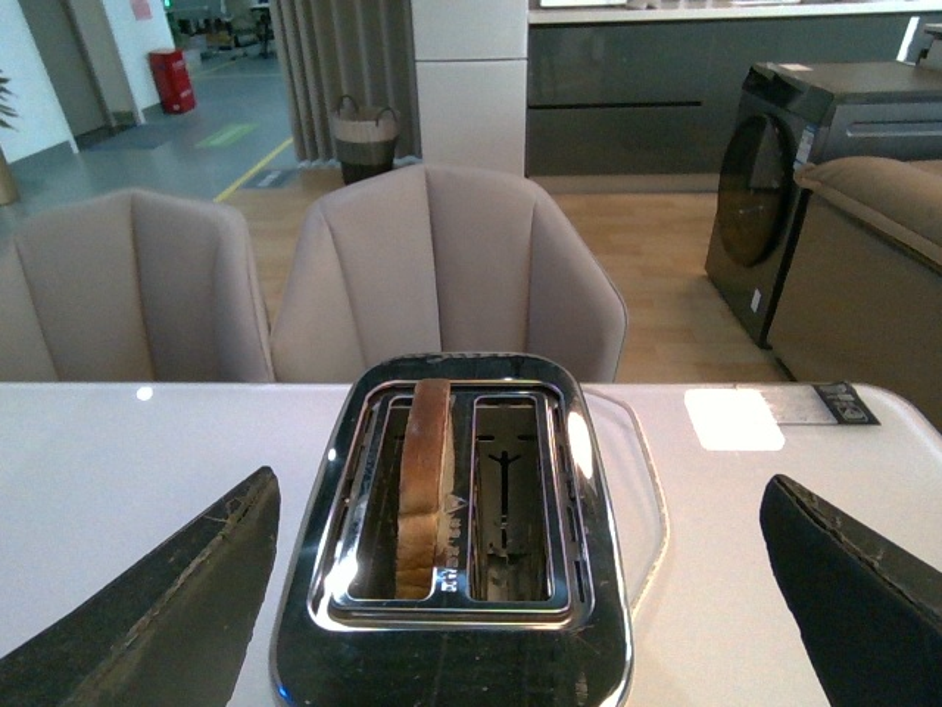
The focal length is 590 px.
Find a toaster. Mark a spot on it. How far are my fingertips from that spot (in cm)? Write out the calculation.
Where the fingertips would meet: pixel (516, 491), depth ≈ 10.0 cm
Toaster: pixel (521, 622), depth ≈ 23.7 cm
Forward = object depth - fingertip depth = 23.7 - 10.0 = 13.7 cm
Right of the fingertips ≈ 1.3 cm
Down from the fingertips ≈ 8.4 cm
Straight-line distance = √(forward² + right² + down²) = √(13.7² + 1.3² + 8.4²) = 16.1 cm
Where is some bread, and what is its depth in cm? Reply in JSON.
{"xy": [427, 470], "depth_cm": 26.7}
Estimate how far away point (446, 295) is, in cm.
89.1
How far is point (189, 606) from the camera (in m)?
0.072
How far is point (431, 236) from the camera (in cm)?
87.1
